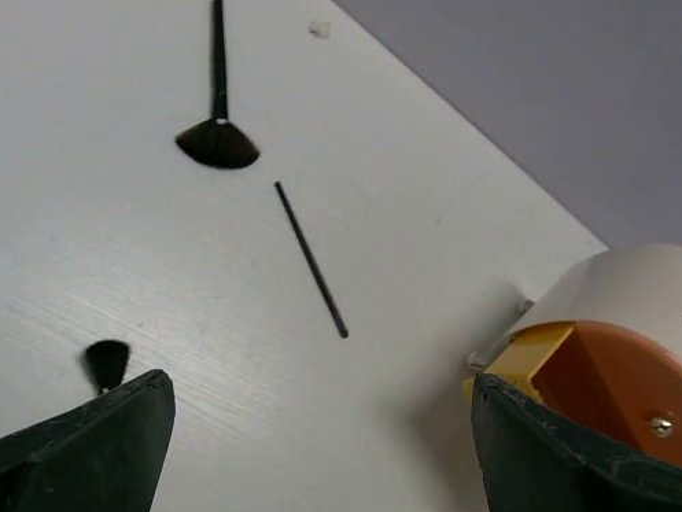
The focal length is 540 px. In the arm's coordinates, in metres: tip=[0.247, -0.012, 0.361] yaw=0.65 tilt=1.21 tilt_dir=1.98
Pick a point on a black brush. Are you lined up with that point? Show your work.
Black brush: at (107, 358)
Going straight down, the gripper lands at: (101, 434)
Gap right in the image ≈ -0.002 m
Gap up in the image ≈ 0.062 m
Image right, in the arm's axes = (cos(yaw), sin(yaw)) = (cos(0.65), sin(0.65)) = (0.796, 0.605)
Image up, in the arm's axes = (-sin(yaw), cos(yaw)) = (-0.605, 0.796)
Move = gap right × image right + gap up × image up = -0.002 × (0.796, 0.605) + 0.062 × (-0.605, 0.796) = (-0.039, 0.048) m
Target = tip + move = (0.247, -0.012) + (-0.039, 0.048) = (0.208, 0.036) m
Length of the move = √((-0.039)² + 0.048²) = 0.062 m
Lined up (within 0.02 m)? 0.062 ≥ 0.02, so no
